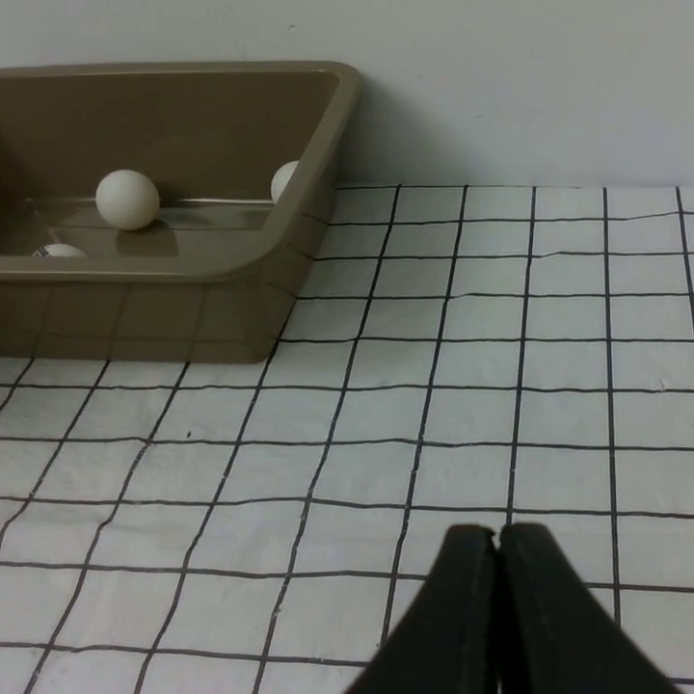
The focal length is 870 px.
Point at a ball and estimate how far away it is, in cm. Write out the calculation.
Pixel: (125, 199)
Endpoints: (127, 170), (127, 229)
Size in pixels = 229 − 170 = 59 px
Real size ≈ 4.0 cm
Distance = focal length × real size ÷ size in pixels = 870 × 4.0 ÷ 59 = 59.0 cm
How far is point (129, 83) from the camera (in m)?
0.58
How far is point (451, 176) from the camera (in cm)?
61.9
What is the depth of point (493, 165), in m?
0.61
